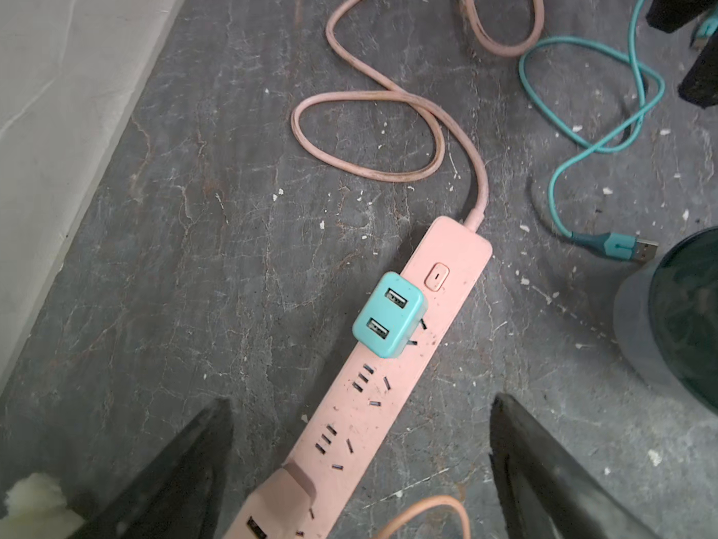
Should the pink power strip go left or right, in this view, to end up in line with the gripper?
right
Determine whether the teal plug cube seen at (393, 312) is down or up from the pink power strip in the image.
up
Answer left or right: which side of the teal plug cube seen at (393, 312) is the hand on in the photo?
left
